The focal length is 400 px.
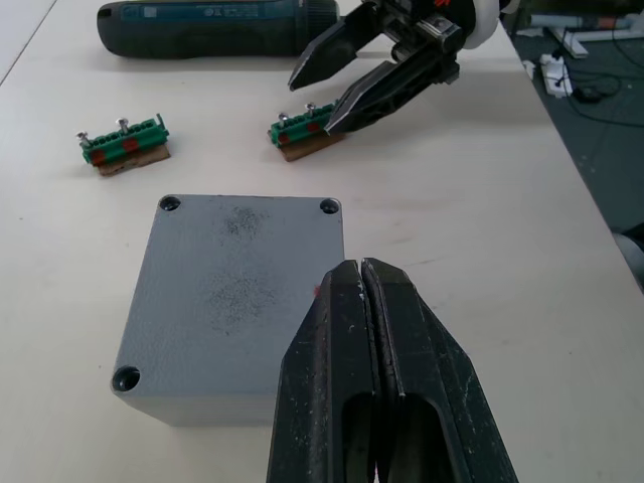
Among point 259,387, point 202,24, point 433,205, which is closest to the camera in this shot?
point 259,387

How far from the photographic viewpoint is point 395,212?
0.23 metres

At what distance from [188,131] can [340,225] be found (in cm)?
16.5

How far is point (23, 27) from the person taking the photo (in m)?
0.34

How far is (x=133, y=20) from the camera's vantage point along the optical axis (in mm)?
278

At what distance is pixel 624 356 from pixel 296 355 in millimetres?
192

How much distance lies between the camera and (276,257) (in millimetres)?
138

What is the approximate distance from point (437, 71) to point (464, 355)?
0.21 meters

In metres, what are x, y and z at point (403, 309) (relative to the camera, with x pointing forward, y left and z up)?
(0.071, -0.015, -0.013)

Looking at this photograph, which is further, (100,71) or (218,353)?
(100,71)

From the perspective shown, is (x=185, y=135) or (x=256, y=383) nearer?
(x=256, y=383)

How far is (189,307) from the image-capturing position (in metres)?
0.13

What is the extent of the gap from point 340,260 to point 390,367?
0.08 meters

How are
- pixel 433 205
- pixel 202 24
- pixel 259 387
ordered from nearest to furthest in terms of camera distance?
pixel 259 387
pixel 433 205
pixel 202 24

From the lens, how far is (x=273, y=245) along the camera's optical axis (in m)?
0.14

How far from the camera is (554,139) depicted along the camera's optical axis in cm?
27.3

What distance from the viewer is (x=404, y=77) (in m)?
0.22

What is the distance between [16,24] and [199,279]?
36.3cm

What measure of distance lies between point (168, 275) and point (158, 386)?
0.04 meters

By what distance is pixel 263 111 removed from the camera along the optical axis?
0.28 metres

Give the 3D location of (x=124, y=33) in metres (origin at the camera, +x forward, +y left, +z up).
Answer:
(0.281, 0.142, 0.147)

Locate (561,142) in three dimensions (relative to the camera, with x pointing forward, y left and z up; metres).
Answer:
(0.272, -0.167, 0.067)

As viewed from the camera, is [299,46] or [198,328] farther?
[299,46]
